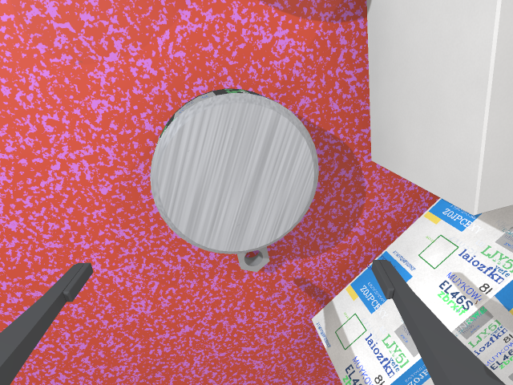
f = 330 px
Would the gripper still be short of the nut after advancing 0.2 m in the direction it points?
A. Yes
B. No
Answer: B
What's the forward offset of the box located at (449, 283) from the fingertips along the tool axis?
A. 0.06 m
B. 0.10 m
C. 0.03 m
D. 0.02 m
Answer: A
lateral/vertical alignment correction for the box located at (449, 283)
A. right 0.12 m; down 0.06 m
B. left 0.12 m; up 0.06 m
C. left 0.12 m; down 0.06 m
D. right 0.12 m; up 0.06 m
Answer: A
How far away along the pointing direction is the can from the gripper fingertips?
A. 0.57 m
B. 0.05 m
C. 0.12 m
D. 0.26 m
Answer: B
